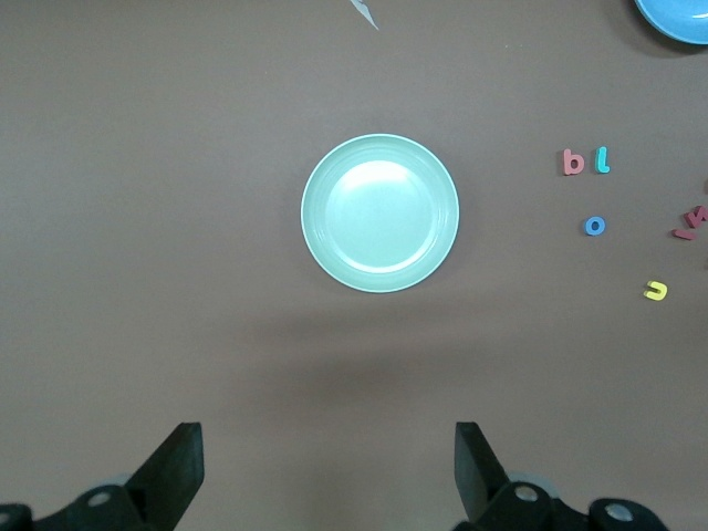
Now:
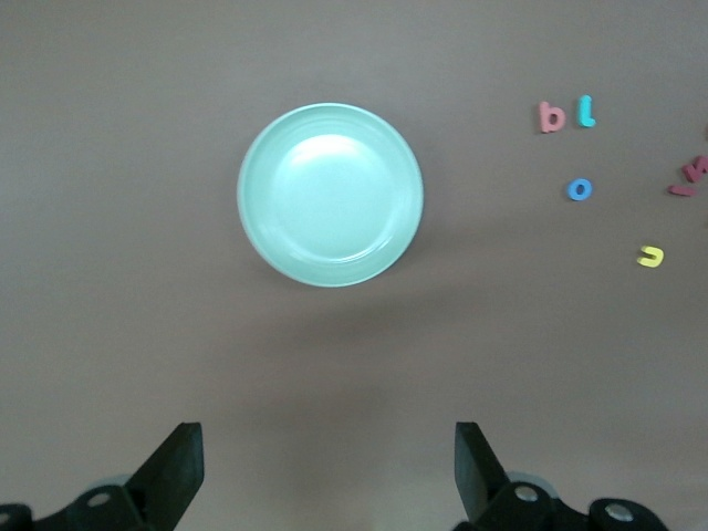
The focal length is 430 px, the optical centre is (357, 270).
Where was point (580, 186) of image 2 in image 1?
[595, 223]
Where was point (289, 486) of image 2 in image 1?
[310, 481]
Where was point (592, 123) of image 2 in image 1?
[607, 170]
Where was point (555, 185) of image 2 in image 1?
[573, 220]
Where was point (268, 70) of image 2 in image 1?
[336, 104]
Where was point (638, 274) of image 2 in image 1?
[644, 306]
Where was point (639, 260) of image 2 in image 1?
[646, 293]
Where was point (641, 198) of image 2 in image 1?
[648, 238]
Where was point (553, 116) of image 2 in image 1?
[574, 162]
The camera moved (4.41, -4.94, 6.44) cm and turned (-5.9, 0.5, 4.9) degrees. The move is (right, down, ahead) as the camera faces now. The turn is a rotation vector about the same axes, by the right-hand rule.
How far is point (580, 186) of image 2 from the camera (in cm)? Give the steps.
Match in image 1: (595, 223)
Lens distortion: small
Without the rotation = (595, 223) rotated by (5.9, -0.5, -4.9) degrees = (588, 157)
Disparity in y = 157 - 186 = -29 px
Pixels from centre = 157 - 270 = -113 px
Depth = (focal length * move down - pixels from centre * move ahead) / disparity = (430 * (-4.94) - (-113) * 6.44) / (-29) = (-2124.2 - (-727.72)) / (-29) = -1396.48 / (-29) = 48.2 cm
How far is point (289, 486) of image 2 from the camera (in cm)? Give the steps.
Match in image 1: (310, 481)
Lens distortion: small
Without the rotation = (310, 481) rotated by (5.9, -0.5, -4.9) degrees = (324, 432)
Disparity in y = 432 - 486 = -54 px
Pixels from centre = 432 - 270 = 162 px
Depth = (focal length * move down - pixels from centre * move ahead) / disparity = (430 * (-4.94) - 162 * 6.44) / (-54) = (-2124.2 - 1043.28) / (-54) = -3167.48 / (-54) = 58.7 cm
